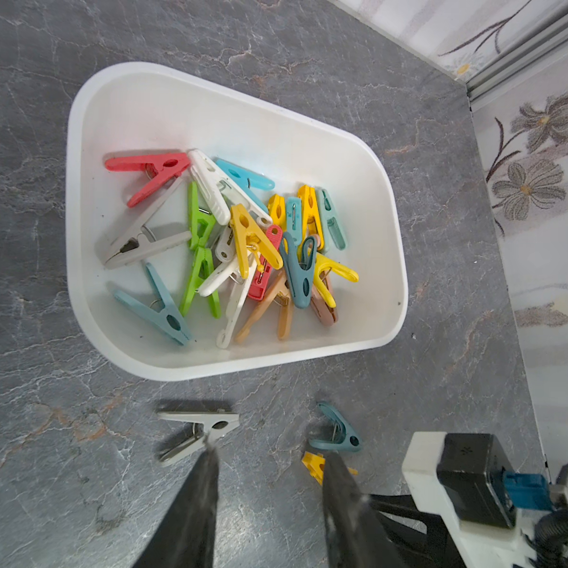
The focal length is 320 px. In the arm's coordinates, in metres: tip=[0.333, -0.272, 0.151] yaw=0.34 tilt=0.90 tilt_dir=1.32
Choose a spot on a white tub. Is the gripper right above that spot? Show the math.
White tub: at (175, 114)
Where the gripper would land: (147, 412)
Offset right in the image ~ -0.009 m, after correcting for the viewing angle (in raw pixels, the point is right of the landing spot)
Offset up in the image ~ 0.174 m
Image right, in the arm's axes = (cos(yaw), sin(yaw)) = (cos(0.34), sin(0.34)) = (0.943, 0.333)
Image up, in the arm's axes = (-sin(yaw), cos(yaw)) = (-0.333, 0.943)
Move = offset right * image right + offset up * image up = -0.009 * (0.943, 0.333) + 0.174 * (-0.333, 0.943) = (-0.066, 0.161) m
Goal = tip + move = (0.333, -0.272) + (-0.066, 0.161) = (0.267, -0.111) m
Distance to move = sqrt((-0.066)**2 + 0.161**2) = 0.174 m
Lined up (within 0.02 m)? 0.174 >= 0.02, so no
